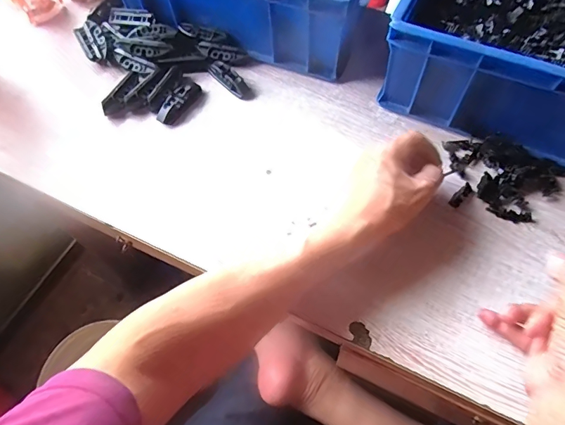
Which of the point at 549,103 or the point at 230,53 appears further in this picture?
the point at 230,53

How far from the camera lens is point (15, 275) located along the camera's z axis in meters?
1.180

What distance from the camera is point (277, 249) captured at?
45.1 cm

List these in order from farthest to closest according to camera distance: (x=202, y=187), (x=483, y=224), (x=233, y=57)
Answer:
(x=233, y=57) > (x=202, y=187) > (x=483, y=224)

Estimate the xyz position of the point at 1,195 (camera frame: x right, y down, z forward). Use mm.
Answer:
(-728, -45, 1078)

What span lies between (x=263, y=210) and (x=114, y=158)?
21.8 cm

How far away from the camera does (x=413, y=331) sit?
0.409 metres

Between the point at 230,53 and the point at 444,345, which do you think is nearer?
the point at 444,345

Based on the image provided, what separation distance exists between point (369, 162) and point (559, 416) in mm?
254

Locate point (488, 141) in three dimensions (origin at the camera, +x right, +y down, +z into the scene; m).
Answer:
(0.240, -0.083, 0.487)

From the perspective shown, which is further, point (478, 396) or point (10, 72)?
point (10, 72)

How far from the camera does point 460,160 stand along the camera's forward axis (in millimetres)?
489

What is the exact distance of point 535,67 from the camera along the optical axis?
0.388 metres

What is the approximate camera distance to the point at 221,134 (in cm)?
52.1

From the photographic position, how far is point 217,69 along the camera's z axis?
553 mm

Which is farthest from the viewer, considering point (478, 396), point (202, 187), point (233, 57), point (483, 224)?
point (233, 57)

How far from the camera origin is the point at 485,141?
48.8 centimetres

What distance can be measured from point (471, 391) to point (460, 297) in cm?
8.7

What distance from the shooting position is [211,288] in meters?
0.349

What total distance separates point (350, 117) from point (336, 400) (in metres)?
0.366

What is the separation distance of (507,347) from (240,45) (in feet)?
1.559

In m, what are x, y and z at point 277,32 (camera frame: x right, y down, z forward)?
(-0.006, -0.233, 0.539)

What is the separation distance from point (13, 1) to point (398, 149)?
57.0 cm
